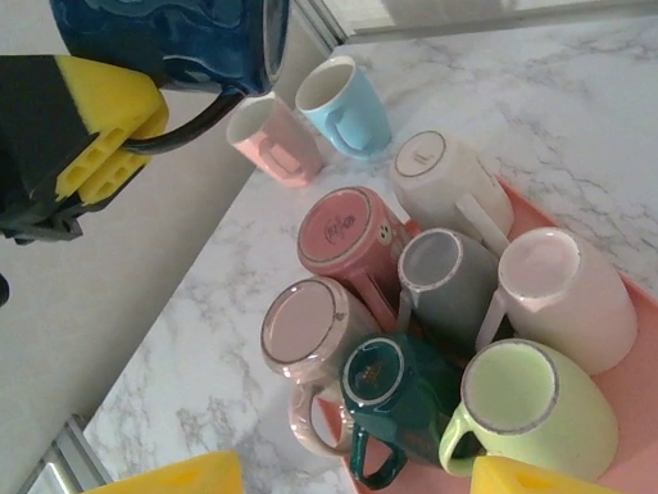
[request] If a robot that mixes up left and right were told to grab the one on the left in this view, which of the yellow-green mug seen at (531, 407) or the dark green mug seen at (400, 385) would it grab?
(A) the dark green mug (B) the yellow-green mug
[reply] B
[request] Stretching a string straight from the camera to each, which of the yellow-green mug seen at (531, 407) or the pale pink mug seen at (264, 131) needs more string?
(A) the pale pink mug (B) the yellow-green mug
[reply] A
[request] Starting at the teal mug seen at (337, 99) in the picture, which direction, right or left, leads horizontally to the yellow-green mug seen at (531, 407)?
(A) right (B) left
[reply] A
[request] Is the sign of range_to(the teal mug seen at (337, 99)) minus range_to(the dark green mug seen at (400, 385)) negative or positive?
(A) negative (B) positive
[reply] B
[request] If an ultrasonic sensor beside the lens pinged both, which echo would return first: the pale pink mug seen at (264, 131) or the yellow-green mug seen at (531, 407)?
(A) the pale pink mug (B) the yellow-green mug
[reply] B
